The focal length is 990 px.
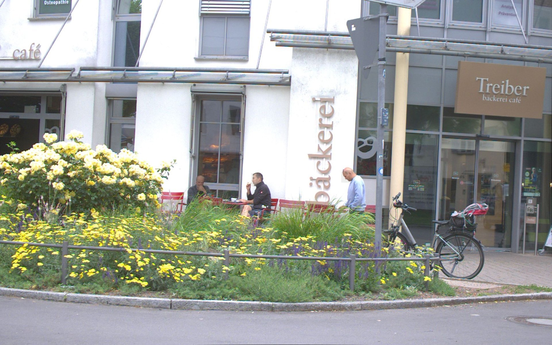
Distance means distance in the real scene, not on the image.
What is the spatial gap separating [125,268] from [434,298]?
3465 mm

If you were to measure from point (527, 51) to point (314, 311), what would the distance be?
31.8 feet

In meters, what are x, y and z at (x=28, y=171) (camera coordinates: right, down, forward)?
(-3.07, 0.03, 12.29)

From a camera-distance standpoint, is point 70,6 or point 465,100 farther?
point 70,6

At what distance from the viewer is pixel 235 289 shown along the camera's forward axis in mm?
9906

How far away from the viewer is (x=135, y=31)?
21.2 metres

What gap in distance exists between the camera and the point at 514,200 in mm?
21721

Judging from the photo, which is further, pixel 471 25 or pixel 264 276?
pixel 471 25

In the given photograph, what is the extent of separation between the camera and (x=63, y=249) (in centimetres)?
1028

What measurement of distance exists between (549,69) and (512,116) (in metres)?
1.14

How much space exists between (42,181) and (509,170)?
12437 millimetres

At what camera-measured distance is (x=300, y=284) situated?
10009mm

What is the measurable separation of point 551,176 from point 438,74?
10.9ft

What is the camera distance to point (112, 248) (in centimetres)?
1000

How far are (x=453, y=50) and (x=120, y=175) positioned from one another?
8.02 m

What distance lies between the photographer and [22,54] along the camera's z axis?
2168cm

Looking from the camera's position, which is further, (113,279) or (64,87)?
(64,87)

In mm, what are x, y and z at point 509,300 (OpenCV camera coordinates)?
(2756, 1534, 11557)

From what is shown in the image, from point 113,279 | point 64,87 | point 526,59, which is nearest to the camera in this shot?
point 113,279

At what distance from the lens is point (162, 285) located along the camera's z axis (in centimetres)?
1006

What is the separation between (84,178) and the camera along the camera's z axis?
12.4 m

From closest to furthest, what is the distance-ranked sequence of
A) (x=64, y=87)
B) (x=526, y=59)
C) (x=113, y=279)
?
(x=113, y=279) → (x=526, y=59) → (x=64, y=87)

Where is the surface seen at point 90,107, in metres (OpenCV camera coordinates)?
(-3.88, -1.29, 20.86)
